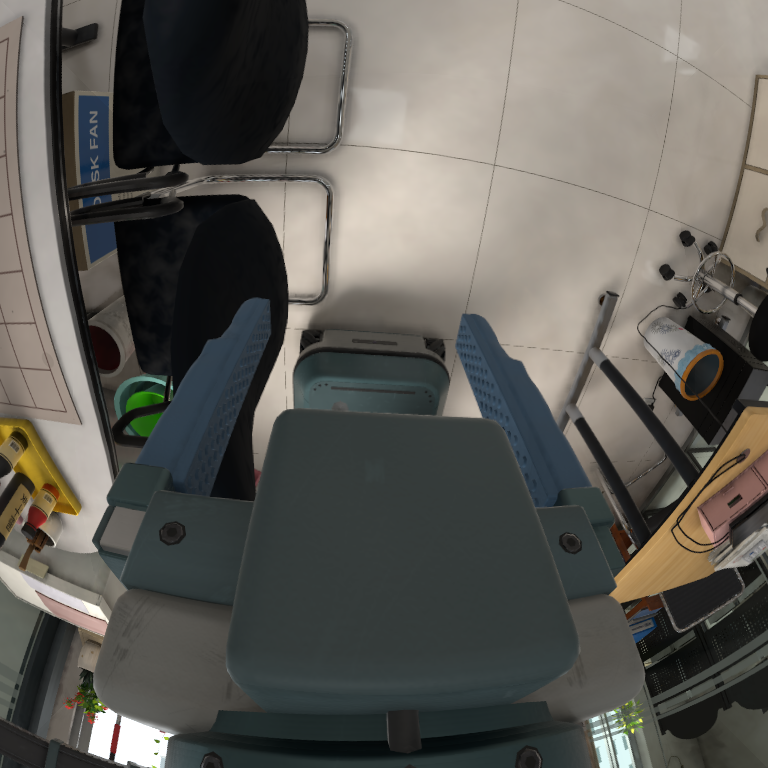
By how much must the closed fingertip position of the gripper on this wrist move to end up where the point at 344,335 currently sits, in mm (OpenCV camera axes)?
(-114, -124, 1051)

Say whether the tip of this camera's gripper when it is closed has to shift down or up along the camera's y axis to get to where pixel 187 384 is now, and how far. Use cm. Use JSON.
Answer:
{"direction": "down", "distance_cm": 2.6}

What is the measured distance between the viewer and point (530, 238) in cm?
114.3

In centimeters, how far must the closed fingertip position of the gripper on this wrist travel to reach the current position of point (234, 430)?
20.4

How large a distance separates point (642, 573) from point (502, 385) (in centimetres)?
124.8

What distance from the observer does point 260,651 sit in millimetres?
25

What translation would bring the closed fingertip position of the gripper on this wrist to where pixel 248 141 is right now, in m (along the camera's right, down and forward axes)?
(-0.182, -0.313, 0.295)

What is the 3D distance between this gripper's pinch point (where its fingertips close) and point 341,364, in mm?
962

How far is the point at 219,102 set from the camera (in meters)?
0.25

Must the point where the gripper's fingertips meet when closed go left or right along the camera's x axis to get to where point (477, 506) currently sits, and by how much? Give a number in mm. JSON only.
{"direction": "right", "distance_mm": 18}

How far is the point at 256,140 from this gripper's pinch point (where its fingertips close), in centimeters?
49.7

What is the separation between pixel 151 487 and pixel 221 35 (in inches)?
8.73

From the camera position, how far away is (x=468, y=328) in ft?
0.51

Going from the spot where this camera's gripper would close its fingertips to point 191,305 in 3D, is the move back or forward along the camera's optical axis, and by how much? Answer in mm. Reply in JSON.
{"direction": "forward", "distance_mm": 170}

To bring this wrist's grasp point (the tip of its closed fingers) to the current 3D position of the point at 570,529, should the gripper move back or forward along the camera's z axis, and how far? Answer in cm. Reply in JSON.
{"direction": "back", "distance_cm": 10.3}

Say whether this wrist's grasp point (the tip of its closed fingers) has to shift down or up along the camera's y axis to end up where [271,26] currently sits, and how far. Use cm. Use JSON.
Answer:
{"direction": "up", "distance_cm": 38.7}

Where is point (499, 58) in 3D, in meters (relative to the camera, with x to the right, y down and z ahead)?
(0.326, -0.919, 0.820)

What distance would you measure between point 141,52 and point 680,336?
1749 mm

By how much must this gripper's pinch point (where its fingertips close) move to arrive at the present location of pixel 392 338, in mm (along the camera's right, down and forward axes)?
(34, -116, 1067)

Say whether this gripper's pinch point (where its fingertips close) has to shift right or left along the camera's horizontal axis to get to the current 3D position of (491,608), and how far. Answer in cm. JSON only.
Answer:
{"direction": "right", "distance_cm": 1.7}
